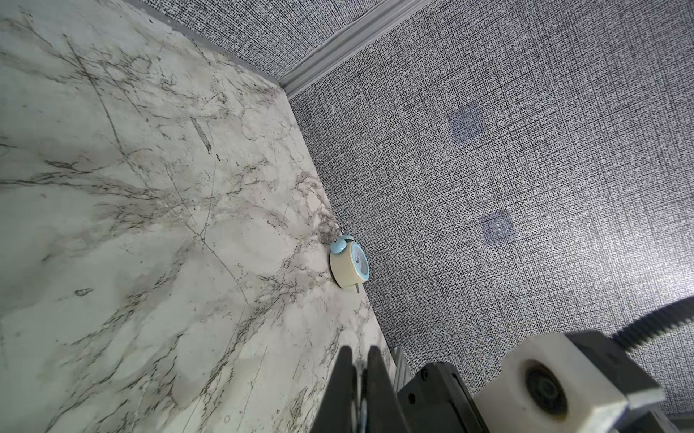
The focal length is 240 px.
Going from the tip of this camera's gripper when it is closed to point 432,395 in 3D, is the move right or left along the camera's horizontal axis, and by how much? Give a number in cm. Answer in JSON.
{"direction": "right", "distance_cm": 4.9}

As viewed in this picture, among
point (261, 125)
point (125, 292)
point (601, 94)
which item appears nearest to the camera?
point (125, 292)

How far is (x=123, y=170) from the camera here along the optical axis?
217 millimetres

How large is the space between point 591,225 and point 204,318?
70.3 cm

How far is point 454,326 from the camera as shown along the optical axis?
2.073 ft

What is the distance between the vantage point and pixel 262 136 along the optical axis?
16.97 inches

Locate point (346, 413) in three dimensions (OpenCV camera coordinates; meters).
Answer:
(-0.003, 0.045, 0.061)

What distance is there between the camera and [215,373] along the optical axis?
0.229 meters

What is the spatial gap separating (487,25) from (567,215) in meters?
0.409

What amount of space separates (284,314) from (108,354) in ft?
0.599

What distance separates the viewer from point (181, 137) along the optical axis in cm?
28.3

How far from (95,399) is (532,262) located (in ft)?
2.286

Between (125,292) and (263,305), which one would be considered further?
(263,305)

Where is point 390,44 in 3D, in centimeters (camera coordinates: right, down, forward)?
(7.6, -38.0, 55.6)

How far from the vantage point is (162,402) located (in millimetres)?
188

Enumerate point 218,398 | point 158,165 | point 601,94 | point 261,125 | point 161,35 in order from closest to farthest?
point 218,398 < point 158,165 < point 161,35 < point 261,125 < point 601,94

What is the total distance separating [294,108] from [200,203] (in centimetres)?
45.8

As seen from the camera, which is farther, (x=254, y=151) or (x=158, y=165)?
(x=254, y=151)

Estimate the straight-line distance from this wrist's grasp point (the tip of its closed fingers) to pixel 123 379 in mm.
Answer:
193

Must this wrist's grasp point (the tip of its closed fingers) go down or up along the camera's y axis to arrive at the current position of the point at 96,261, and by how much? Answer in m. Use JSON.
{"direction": "up", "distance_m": 0.023}

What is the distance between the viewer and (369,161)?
616 mm

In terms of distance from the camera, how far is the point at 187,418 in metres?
0.198

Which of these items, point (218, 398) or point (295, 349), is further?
point (295, 349)

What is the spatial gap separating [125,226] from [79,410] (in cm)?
12.2

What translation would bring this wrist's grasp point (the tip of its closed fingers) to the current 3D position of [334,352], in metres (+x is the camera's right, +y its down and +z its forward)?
(-0.038, 0.153, 0.311)

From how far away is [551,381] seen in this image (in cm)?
10.4

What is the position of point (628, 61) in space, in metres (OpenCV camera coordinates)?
(0.503, -0.281, 0.452)
